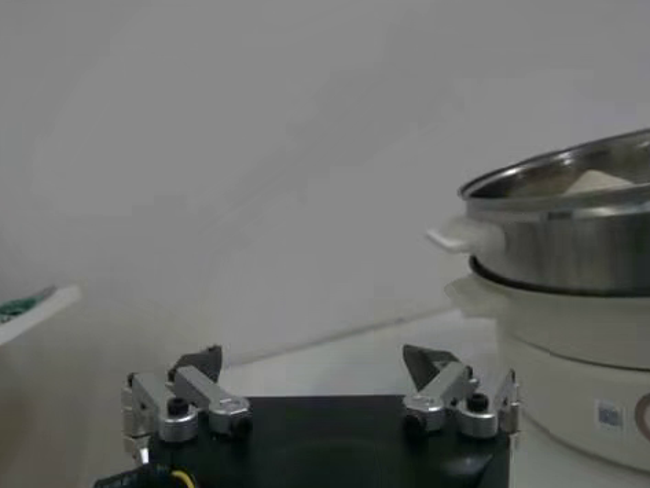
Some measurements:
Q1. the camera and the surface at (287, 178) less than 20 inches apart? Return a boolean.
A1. false

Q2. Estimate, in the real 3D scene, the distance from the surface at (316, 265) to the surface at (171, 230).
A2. 9.3 inches

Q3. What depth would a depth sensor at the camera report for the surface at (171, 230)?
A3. 27.3 inches

